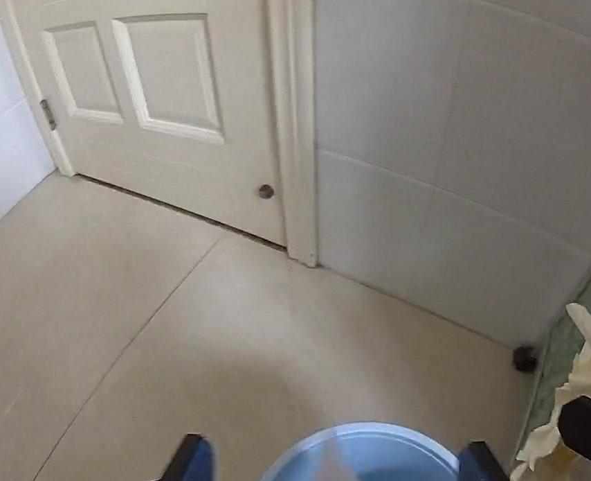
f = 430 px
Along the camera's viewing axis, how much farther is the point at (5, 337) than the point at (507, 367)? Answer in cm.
14.1 cm.
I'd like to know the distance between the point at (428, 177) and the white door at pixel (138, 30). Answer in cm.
62.3 cm.
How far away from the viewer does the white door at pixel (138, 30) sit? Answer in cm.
77.8 cm.
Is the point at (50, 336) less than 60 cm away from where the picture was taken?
No.
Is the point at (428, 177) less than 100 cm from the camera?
Yes.
